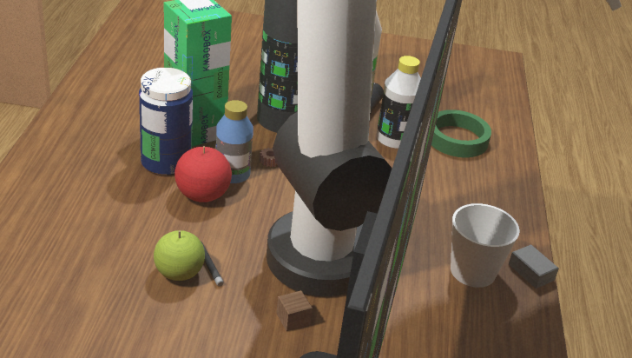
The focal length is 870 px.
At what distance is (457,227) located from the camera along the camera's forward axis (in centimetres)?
109.5

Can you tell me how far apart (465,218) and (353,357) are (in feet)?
2.304

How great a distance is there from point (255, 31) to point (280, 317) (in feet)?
2.378

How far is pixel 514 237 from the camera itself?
1.063 metres

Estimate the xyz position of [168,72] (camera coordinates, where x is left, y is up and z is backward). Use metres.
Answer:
(0.199, 0.144, -1.168)

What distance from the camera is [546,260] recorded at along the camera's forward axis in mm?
1109

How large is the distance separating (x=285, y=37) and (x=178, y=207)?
28.5 centimetres

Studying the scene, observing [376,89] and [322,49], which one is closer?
[322,49]

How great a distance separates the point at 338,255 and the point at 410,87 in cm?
33.3

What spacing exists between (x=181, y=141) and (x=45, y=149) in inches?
8.22

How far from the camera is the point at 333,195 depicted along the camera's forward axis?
0.961 metres

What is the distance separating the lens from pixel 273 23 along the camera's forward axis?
1.225m

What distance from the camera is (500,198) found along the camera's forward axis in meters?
1.245

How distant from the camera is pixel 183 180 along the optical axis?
1.134 meters

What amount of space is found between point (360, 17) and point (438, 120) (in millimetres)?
537

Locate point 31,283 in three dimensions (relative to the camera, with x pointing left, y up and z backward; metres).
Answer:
(0.334, -0.123, -1.018)

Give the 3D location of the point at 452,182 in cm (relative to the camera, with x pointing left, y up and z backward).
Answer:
(-19.9, -0.4, -126.6)

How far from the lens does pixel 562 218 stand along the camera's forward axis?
2.544 meters

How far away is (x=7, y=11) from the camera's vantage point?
2544mm
